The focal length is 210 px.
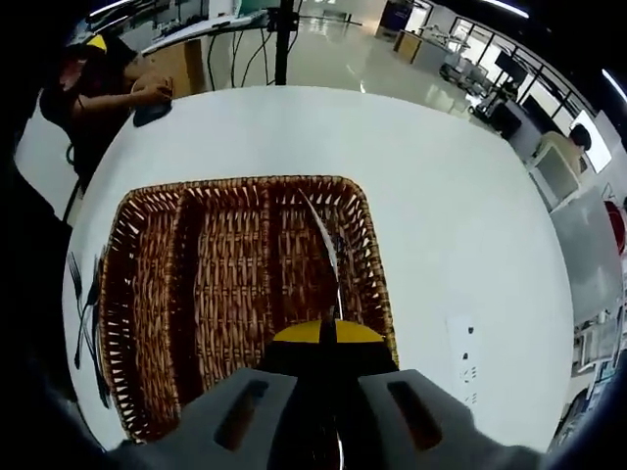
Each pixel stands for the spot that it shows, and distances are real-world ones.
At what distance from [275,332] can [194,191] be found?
14.7cm

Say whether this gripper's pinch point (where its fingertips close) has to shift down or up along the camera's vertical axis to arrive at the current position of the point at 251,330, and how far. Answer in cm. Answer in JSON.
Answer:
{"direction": "down", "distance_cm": 3.2}

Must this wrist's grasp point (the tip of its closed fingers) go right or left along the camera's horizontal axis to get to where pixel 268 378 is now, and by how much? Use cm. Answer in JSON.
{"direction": "left", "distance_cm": 3.0}

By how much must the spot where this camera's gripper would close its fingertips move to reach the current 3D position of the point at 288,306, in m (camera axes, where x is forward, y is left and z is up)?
(0.042, 0.044, -0.013)

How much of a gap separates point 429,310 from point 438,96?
3914 mm

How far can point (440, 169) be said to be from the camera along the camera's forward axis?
301 mm

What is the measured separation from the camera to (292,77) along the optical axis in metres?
2.059

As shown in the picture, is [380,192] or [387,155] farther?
[387,155]

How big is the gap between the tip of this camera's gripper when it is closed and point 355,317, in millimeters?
52

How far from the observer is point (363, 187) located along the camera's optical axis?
9.90 inches

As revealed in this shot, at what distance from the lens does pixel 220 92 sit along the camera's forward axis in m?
0.319

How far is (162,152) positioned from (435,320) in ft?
1.436

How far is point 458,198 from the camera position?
0.279 m

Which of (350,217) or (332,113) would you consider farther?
(332,113)

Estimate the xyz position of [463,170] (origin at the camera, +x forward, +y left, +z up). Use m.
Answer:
(0.318, -0.262, 0.110)

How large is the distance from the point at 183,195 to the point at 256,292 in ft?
0.365

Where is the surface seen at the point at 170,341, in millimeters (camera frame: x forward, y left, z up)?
(103, 113, -82)

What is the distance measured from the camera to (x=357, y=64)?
2652mm

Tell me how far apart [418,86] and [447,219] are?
12.168 ft

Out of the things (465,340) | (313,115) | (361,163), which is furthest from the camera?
(313,115)

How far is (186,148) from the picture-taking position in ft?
0.788

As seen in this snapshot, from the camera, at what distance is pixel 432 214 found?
25.2 centimetres

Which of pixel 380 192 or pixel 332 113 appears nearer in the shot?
pixel 380 192

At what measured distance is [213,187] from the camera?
0.165 m

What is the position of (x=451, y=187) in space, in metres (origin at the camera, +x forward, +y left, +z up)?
(0.286, -0.203, 0.067)

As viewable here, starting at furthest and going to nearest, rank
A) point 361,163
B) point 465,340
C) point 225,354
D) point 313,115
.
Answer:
point 313,115
point 361,163
point 465,340
point 225,354

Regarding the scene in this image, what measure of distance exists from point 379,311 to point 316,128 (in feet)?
0.876
